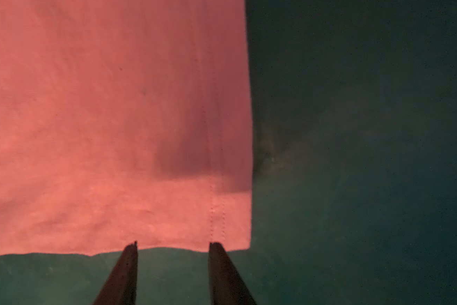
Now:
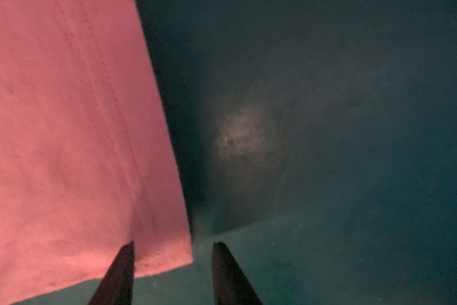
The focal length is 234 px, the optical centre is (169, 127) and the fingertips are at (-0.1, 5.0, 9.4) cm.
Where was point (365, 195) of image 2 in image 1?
[406, 220]
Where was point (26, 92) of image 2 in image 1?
[154, 96]
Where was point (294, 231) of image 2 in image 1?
[337, 240]
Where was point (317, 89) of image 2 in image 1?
[375, 125]
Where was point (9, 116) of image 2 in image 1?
[137, 111]
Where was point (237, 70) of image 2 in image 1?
[312, 101]
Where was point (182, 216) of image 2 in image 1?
[247, 208]
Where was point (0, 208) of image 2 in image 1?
[110, 177]
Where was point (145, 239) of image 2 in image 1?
[214, 222]
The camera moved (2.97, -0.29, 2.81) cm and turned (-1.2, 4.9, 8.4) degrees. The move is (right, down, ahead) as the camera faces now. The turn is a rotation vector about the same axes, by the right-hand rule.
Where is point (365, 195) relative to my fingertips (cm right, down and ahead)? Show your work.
In image 1: (406, 220)
Lens distortion: small
Without the rotation = (406, 220) rotated by (1.2, -4.9, -8.4) degrees = (377, 176)
Parallax in y = 176 − 195 = -19 px
Pixels from centre = 176 − 127 = 49 px
Depth = (focal length × move down − pixels from centre × move ahead) ÷ parallax = (234 × (-0.29) − 49 × 2.81) ÷ (-19) = (-67.86 − 137.69) ÷ (-19) = -205.55 ÷ (-19) = 10.8 cm
Right of the camera = (x − centre x) × depth ÷ focal length = (365 − 169) × 10.8 ÷ 234 = 9.0 cm
Down from the camera = (y − centre y) × depth ÷ focal length = (195 − 127) × 10.8 ÷ 234 = 3.1 cm
Offset = (right, down, depth) − fingertips = (9.0, 3.1, 10.8) − (-0.1, 5.0, 9.4) = (9.1, -1.9, 1.4) cm
Between the fingers? no
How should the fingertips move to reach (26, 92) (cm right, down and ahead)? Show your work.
In image 1: (154, 96)
Lens distortion: small
Without the rotation = (154, 96) rotated by (1.2, -4.9, -8.4) degrees = (129, 95)
Parallax in x = 129 − 26 = 103 px
Pixels from centre = 129 − 169 = -40 px
Depth = (focal length × move right − pixels from centre × move ahead) ÷ parallax = (234 × 2.97 − (-40) × 2.81) ÷ 103 = (694.98 − (-112.4)) ÷ 103 = 807.38 ÷ 103 = 7.8 cm
Right of the camera = (x − centre x) × depth ÷ focal length = (26 − 169) × 7.8 ÷ 234 = -4.8 cm
Down from the camera = (y − centre y) × depth ÷ focal length = (92 − 127) × 7.8 ÷ 234 = -1.2 cm
Offset = (right, down, depth) − fingertips = (-4.8, -1.2, 7.8) − (-0.1, 5.0, 9.4) = (-4.7, -6.2, -1.6) cm
Between the fingers? no
